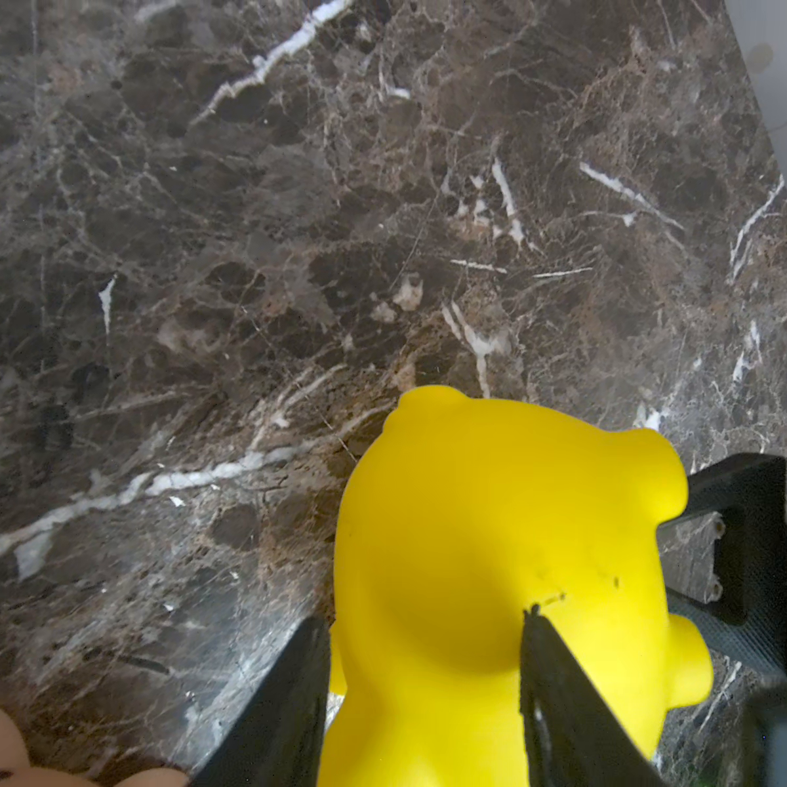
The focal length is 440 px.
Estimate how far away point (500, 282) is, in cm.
21.3
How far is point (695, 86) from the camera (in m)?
0.278
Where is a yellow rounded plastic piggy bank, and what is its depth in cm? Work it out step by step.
Location: (504, 506)
Edge pixels: (335, 583), (666, 606)
Apparent span = √((666 − 335)² + (606 − 583)²) = 332 px
Physical span ≈ 8.3 cm
Depth = focal length × physical span ÷ apparent span = 440 × 8.3 ÷ 332 = 11.0 cm
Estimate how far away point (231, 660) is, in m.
0.160
